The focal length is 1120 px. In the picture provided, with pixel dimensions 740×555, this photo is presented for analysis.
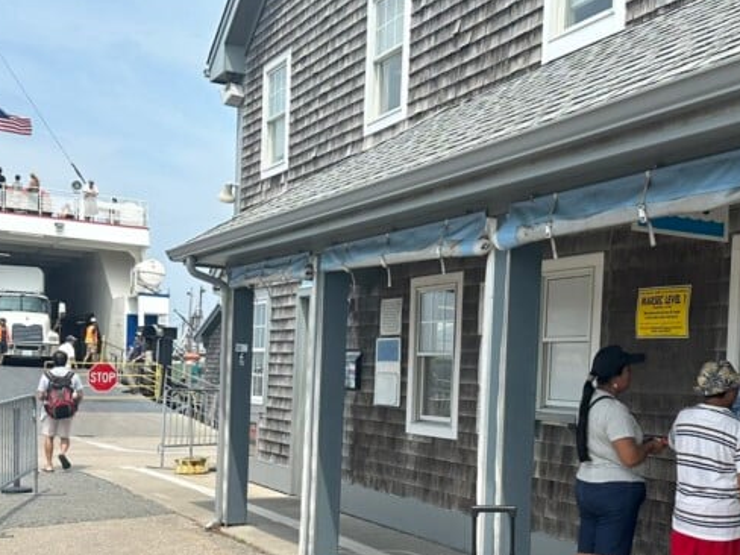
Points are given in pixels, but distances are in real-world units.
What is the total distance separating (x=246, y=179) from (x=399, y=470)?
679 centimetres

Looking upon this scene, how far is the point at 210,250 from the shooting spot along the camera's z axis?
10745 mm

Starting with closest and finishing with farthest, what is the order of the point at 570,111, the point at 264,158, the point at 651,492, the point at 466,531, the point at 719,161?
the point at 719,161
the point at 570,111
the point at 651,492
the point at 466,531
the point at 264,158

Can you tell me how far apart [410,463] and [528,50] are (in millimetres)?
4025

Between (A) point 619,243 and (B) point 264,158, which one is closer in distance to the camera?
(A) point 619,243

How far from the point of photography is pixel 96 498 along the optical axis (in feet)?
43.9

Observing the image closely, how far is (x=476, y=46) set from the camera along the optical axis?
1033 cm

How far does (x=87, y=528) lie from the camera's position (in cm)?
1112

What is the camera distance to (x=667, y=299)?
288 inches

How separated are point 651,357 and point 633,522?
1495 millimetres

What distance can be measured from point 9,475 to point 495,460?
7.93m

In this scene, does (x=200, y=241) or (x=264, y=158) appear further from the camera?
(x=264, y=158)

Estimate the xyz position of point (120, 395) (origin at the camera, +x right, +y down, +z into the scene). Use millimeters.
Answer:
(-7169, 3408, 32750)

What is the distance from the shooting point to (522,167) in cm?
592

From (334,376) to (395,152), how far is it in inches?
75.0

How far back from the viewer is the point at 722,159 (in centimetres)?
469

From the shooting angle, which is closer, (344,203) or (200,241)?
(344,203)

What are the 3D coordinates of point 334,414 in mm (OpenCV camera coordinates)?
(-283, 1108, 9031)

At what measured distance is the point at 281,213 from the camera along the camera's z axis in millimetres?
9039

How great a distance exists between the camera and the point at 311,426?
9006 millimetres

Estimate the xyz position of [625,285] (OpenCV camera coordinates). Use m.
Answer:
(1.80, 0.06, 7.80)

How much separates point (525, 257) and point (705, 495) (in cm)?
167

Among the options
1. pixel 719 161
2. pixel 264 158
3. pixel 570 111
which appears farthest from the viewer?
pixel 264 158
